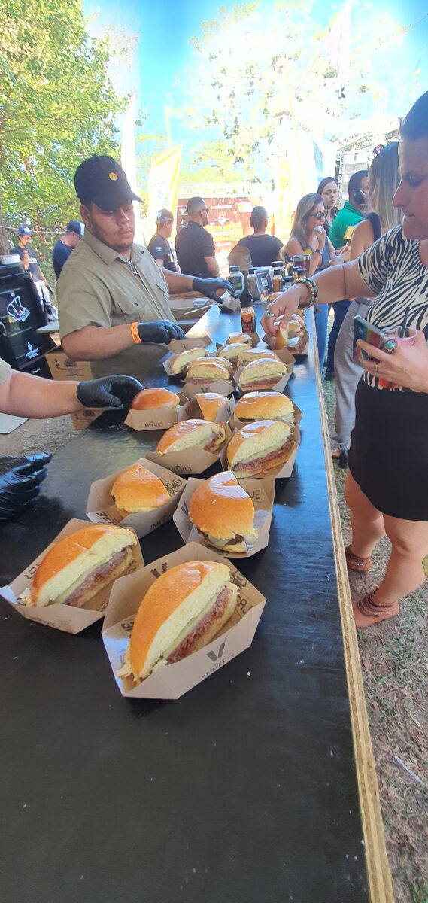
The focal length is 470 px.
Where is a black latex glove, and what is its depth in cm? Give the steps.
Location: (108, 391)
Endpoints: (77, 394), (144, 387)
Size in the image = sqrt((144 - 77)^2 + (394 - 387)^2) = 67 px
True size ≈ 17.6 cm
Depth = focal length * true size / size in the image = 470 * 17.6 / 67 = 123.5 cm
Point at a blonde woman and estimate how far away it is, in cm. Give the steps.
Location: (318, 251)
Endpoints: (307, 195), (321, 372)
Size in the image = sqrt((321 - 307)^2 + (372 - 195)^2) = 178 px
True size ≈ 101.3 cm
Depth = focal length * true size / size in the image = 470 * 101.3 / 178 = 267.5 cm
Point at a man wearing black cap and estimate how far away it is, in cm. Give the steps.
Location: (116, 281)
Endpoints: (97, 155), (131, 374)
Size in the image = sqrt((131 - 97)^2 + (374 - 155)^2) = 222 px
True size ≈ 74.8 cm
Depth = focal length * true size / size in the image = 470 * 74.8 / 222 = 158.4 cm
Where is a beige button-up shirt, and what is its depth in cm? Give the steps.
Location: (113, 299)
Endpoints: (86, 229), (145, 372)
Size in the image = sqrt((145 - 86)^2 + (372 - 229)^2) = 155 px
True size ≈ 53.0 cm
Depth = focal length * true size / size in the image = 470 * 53.0 / 155 = 160.7 cm
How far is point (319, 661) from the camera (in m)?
0.68
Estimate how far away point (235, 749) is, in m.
0.62
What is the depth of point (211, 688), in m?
0.67
